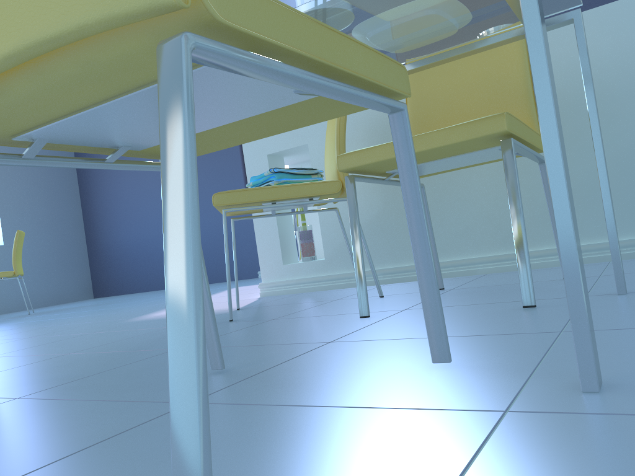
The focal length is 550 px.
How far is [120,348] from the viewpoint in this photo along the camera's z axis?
136 cm

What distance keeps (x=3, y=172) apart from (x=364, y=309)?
581 centimetres

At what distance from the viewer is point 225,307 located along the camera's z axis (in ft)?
7.20

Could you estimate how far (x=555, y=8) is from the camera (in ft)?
3.61

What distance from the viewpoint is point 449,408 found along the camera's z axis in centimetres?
52

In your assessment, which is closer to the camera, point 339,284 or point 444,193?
point 444,193

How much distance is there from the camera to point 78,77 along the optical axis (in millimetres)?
440

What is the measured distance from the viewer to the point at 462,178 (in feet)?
6.51

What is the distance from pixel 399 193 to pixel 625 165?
76cm

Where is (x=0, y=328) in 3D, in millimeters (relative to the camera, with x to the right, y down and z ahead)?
(-1731, 497, 3008)

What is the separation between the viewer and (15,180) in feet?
19.5

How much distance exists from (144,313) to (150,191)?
3659mm

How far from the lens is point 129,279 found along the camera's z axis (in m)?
6.21

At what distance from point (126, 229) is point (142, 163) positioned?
5757 millimetres

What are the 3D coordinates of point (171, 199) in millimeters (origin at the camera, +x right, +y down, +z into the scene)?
(-87, -23, 328)

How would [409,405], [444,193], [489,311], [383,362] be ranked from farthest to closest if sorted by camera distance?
[444,193], [489,311], [383,362], [409,405]

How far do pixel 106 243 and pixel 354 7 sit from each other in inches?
236

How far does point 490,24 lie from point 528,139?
26 centimetres

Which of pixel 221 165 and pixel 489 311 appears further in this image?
pixel 221 165

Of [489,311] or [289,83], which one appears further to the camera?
[489,311]

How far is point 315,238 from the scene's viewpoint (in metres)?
2.74

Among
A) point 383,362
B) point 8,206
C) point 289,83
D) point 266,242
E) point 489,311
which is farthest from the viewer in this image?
point 8,206

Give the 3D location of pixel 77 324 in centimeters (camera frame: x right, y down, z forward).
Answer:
(-107, 39, 245)
